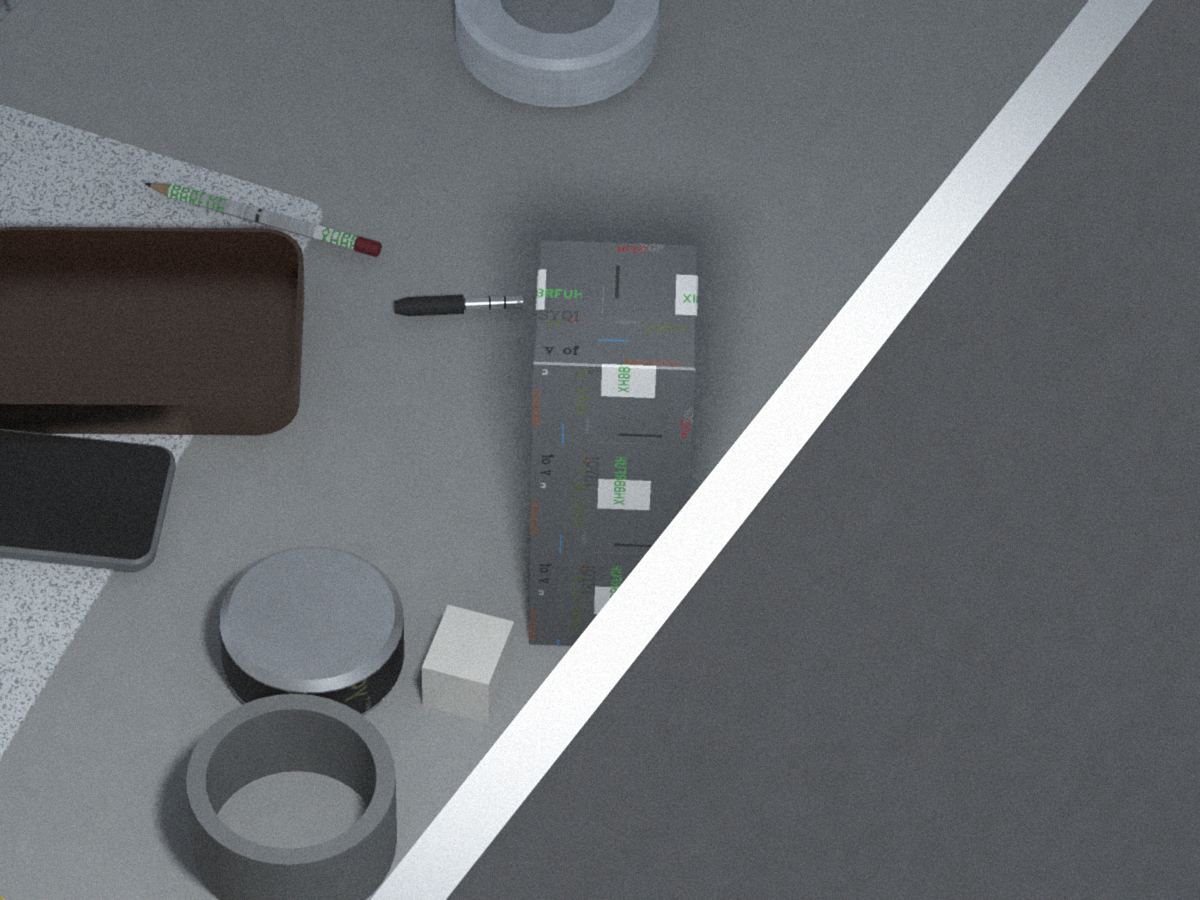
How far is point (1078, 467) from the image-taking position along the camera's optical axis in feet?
6.389

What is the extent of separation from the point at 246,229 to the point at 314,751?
0.316 m

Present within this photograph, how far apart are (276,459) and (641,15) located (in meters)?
0.325

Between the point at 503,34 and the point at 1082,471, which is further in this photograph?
the point at 503,34

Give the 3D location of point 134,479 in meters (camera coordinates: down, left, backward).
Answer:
(0.014, 0.223, -2.211)

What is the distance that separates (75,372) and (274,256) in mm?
121

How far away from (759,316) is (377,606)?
0.925 ft

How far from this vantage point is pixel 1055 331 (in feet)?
5.969

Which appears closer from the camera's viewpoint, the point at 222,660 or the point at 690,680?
the point at 690,680

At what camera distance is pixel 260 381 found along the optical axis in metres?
2.259

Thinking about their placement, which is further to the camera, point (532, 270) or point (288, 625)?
point (532, 270)

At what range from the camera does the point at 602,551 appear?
2.109 metres

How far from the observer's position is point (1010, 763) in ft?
6.807

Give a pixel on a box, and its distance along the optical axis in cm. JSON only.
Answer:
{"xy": [606, 420], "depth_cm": 203.8}

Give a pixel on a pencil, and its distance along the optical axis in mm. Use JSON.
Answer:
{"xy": [269, 218], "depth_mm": 2322}

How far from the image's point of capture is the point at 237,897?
2.057 meters

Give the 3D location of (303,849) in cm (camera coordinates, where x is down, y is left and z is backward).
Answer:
(17.6, 13.0, -203.1)

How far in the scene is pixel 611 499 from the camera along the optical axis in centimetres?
208.0

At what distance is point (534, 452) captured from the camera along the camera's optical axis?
2056 millimetres
